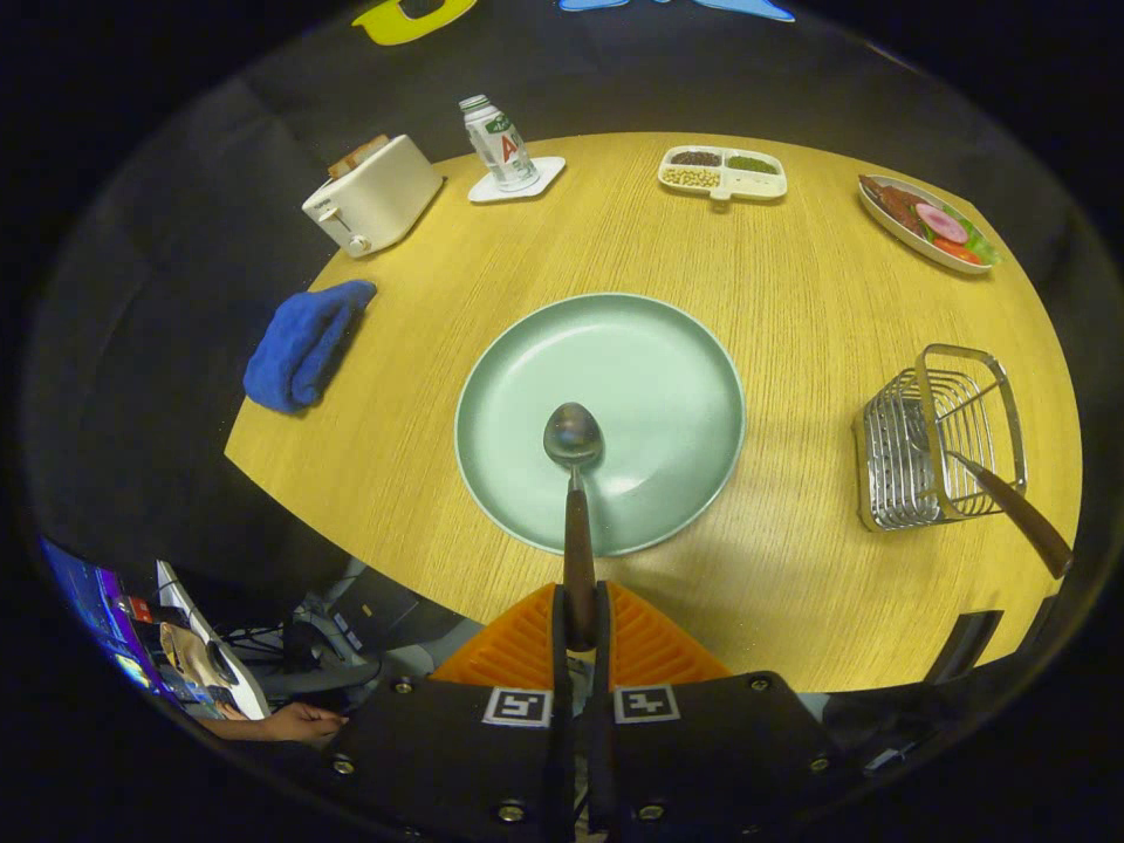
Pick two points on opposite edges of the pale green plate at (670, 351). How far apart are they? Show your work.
Physical span ≈ 19.7 cm
Edges: (454, 425), (745, 425)
Span in pixels = 745 - 454 = 291 px
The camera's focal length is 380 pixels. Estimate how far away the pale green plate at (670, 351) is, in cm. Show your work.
Distance from the camera = focal length × physical span / span in pixels = 380 × 19.7 / 291 = 25.7 cm
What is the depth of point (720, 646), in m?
0.19
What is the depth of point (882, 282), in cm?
24.3
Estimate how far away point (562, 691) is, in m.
0.07
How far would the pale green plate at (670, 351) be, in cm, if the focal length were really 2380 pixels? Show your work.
Distance from the camera = focal length × physical span / span in pixels = 2380 × 19.7 / 291 = 161.1 cm
